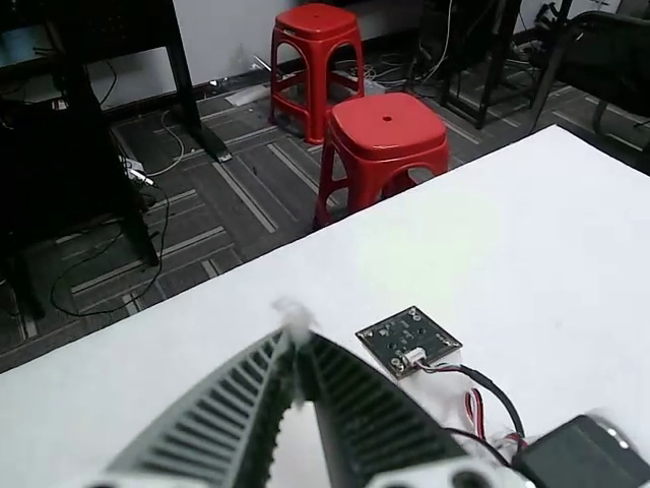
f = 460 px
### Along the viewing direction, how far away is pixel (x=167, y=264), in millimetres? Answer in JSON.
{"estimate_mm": 1288}

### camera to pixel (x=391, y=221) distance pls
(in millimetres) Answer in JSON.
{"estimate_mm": 403}

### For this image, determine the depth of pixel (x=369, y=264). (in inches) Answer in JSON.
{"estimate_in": 14.7}

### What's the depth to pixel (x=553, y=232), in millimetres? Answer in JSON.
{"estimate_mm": 401}

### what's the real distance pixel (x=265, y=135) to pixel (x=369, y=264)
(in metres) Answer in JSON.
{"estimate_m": 1.362}

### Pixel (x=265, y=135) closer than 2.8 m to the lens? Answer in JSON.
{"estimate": true}

